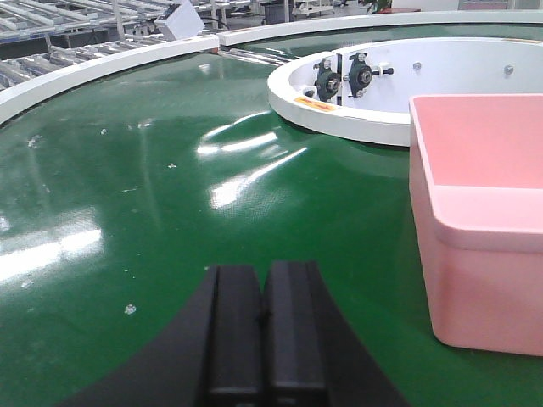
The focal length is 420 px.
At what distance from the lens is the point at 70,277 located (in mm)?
374

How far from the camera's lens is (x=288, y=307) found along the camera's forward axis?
0.316 feet

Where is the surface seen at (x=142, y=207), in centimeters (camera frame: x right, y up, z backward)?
(-13.8, -2.5, -47.8)

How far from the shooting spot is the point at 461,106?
0.43 metres

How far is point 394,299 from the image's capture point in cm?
32.4

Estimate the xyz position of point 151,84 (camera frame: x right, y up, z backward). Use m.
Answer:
(-0.267, 0.239, -0.997)

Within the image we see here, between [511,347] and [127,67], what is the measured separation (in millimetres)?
1132

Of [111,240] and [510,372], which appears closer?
[510,372]

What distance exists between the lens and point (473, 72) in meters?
1.01

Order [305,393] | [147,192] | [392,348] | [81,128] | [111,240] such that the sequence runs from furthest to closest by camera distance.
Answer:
1. [81,128]
2. [147,192]
3. [111,240]
4. [392,348]
5. [305,393]

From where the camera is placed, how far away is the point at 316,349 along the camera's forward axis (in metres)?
0.08

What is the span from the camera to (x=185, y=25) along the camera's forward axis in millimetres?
1737

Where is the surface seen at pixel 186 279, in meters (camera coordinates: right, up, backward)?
(-0.067, -0.081, -0.362)

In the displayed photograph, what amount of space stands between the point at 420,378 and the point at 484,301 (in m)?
0.06

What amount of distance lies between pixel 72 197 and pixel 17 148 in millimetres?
246

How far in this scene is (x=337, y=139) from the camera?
23.98 inches

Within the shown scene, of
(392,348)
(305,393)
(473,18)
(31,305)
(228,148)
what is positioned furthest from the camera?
(473,18)

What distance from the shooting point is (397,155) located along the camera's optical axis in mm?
545

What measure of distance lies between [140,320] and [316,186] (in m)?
0.25

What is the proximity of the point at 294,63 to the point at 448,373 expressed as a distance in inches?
30.16

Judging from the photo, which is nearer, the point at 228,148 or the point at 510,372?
the point at 510,372

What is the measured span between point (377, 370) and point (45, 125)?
82.9 centimetres

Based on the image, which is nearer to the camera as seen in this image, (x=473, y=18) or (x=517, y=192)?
(x=517, y=192)
